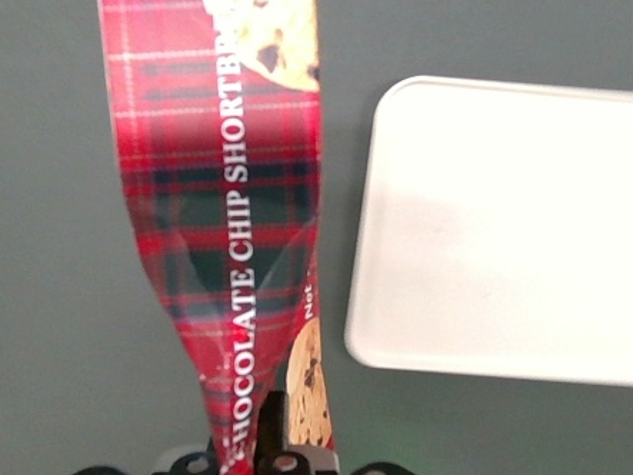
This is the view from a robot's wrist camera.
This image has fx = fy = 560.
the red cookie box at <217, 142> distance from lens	95 millimetres
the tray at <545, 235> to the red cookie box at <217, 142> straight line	458 millimetres
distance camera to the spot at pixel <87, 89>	435 millimetres
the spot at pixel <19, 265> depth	482 millimetres
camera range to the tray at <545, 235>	498 millimetres
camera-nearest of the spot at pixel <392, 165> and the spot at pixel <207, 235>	the spot at pixel <207, 235>
